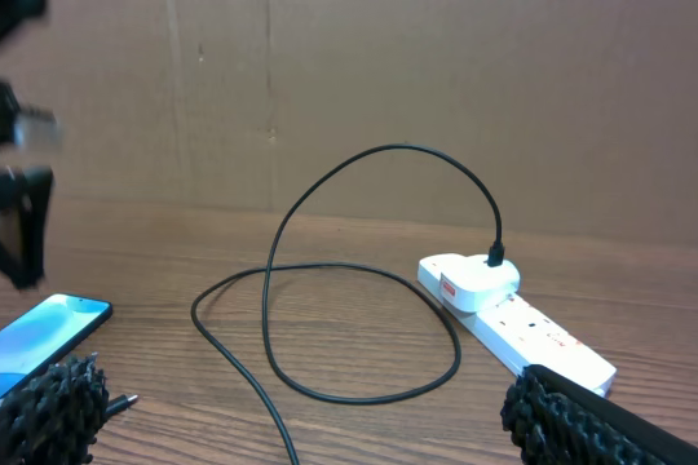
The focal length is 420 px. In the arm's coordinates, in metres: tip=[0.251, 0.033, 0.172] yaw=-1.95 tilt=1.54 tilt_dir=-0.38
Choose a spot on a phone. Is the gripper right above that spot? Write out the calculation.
Phone: at (32, 342)
Spot straight below the gripper: below the picture
Offset right in the picture: about -0.248 m
Offset up in the picture: about 0.211 m
Picture right, in the arm's axes = (cos(yaw), sin(yaw)) = (cos(-1.95), sin(-1.95)) = (-0.370, -0.929)
Picture up, in the arm's axes = (-sin(yaw), cos(yaw)) = (0.929, -0.370)
Move = offset right * picture right + offset up * picture up = -0.248 * (-0.370, -0.929) + 0.211 * (0.929, -0.370) = (0.288, 0.152) m
New position = tip + move = (0.251, 0.033) + (0.288, 0.152) = (0.539, 0.185) m
Length of the move = sqrt(0.288^2 + 0.152^2) = 0.326 m
Lined up (within 0.02 m)? 0.326 >= 0.02, so no
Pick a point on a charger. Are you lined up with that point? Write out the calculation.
Charger: at (472, 286)
Spot straight below the gripper: below the picture
Offset right in the picture: about 0.139 m
Offset up in the picture: about 0.245 m
Picture right, in the arm's axes = (cos(yaw), sin(yaw)) = (cos(-1.95), sin(-1.95)) = (-0.370, -0.929)
Picture up, in the arm's axes = (-sin(yaw), cos(yaw)) = (0.929, -0.370)
Move = offset right * picture right + offset up * picture up = 0.139 * (-0.370, -0.929) + 0.245 * (0.929, -0.370) = (0.176, -0.220) m
New position = tip + move = (0.251, 0.033) + (0.176, -0.220) = (0.427, -0.187) m
Length of the move = sqrt(0.176^2 + (-0.220)^2) = 0.282 m
Lined up (within 0.02 m)? 0.282 >= 0.02, so no
